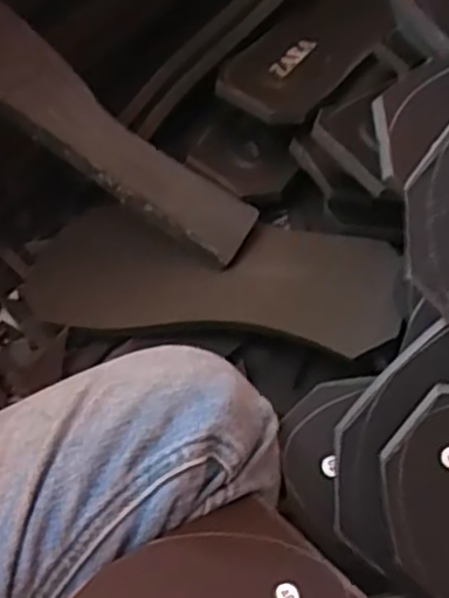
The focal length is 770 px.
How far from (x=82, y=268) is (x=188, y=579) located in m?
0.28

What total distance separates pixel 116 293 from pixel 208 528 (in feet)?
0.68

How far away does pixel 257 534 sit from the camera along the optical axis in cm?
34.6

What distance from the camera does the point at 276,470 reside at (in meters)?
0.38

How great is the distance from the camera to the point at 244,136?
0.55 meters

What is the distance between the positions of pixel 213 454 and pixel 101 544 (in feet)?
0.20

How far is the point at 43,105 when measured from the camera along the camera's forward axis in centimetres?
48.4

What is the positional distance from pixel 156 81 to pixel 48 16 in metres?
0.11

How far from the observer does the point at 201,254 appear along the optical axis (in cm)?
48.2

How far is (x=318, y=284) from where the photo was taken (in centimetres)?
45.7

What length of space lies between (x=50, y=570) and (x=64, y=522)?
0.02 metres

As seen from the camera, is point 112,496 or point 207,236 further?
point 207,236

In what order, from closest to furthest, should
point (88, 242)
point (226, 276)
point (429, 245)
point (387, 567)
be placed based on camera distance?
point (429, 245) < point (387, 567) < point (226, 276) < point (88, 242)

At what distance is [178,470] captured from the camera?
0.33 metres

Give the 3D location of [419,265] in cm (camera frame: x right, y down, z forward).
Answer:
(8.6, -1.5, 34.5)

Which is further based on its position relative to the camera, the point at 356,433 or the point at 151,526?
the point at 356,433

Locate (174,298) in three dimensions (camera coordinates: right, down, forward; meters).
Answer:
(-0.031, 0.000, 0.481)

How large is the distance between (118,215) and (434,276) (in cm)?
25.8

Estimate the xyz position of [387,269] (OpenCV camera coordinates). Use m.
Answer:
(0.093, -0.017, 0.444)

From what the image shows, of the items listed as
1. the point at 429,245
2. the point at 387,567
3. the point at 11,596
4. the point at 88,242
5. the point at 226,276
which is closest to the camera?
the point at 11,596

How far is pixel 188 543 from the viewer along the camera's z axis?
1.084 ft

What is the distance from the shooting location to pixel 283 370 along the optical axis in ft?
1.63

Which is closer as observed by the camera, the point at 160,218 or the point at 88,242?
the point at 160,218
